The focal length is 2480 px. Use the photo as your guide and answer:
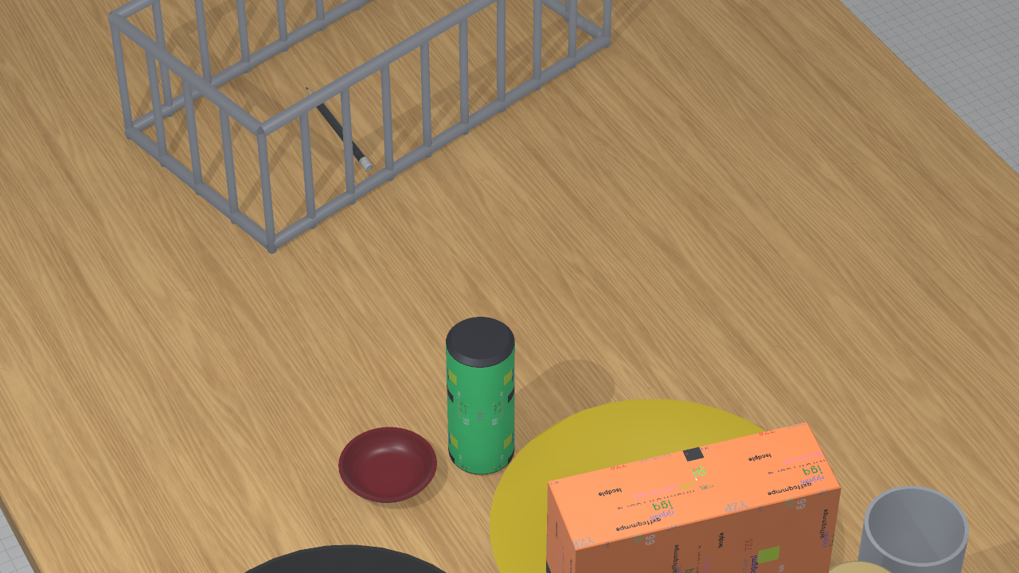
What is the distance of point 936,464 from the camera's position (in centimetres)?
198.4

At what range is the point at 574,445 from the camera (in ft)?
6.504

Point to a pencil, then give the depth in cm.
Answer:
(337, 130), 225.6 cm

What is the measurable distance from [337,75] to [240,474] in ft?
1.619

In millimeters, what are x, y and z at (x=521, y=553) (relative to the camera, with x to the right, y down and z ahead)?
(9, 205, 1904)

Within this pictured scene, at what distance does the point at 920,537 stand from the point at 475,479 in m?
0.357

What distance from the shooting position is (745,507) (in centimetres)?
158.4

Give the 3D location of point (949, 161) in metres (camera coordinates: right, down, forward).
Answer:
(0.397, -0.113, 2.238)

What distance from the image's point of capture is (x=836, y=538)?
6.335 feet

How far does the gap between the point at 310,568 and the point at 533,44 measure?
617 millimetres

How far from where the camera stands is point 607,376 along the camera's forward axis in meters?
2.052

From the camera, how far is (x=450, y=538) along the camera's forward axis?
1930 millimetres

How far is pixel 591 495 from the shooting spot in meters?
1.591

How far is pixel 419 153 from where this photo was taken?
2.227 m

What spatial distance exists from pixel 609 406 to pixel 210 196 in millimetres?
427

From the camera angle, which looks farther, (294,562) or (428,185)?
(428,185)

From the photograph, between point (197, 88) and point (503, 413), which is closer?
point (503, 413)
